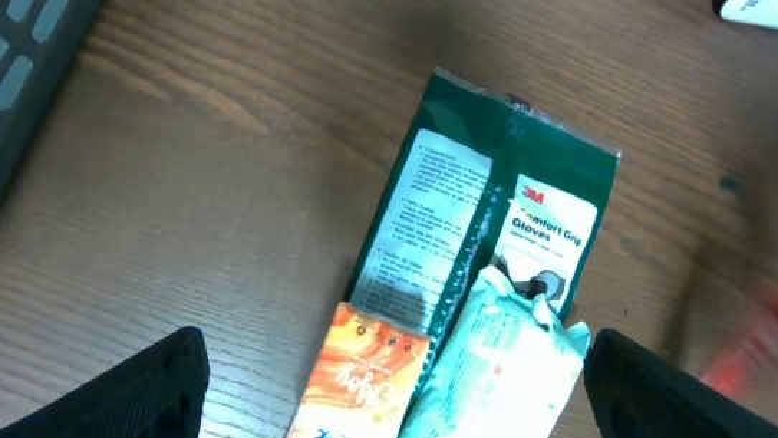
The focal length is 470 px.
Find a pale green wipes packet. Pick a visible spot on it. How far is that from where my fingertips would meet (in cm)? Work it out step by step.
Where the fingertips would meet: pixel (389, 355), depth ~ 9.5 cm
Pale green wipes packet: pixel (507, 371), depth ~ 24.8 cm
Forward = object depth - fingertip depth = 24.8 - 9.5 = 15.3 cm
Right of the fingertips ~ 6.1 cm
Down from the fingertips ~ 6.3 cm
Straight-line distance = sqrt(forward**2 + right**2 + down**2) = sqrt(15.3**2 + 6.1**2 + 6.3**2) = 17.6 cm
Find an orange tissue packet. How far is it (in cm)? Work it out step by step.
Position in the image: (359, 388)
Edges: (312, 373), (405, 408)
Span in the image = sqrt((405 - 312)**2 + (408 - 373)**2) = 99 px
True span ~ 4.9 cm
Distance = focal length * true span / span in the image = 470 * 4.9 / 99 = 23.3 cm
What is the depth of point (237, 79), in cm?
28.2
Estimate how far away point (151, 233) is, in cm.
26.2
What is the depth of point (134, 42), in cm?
27.4
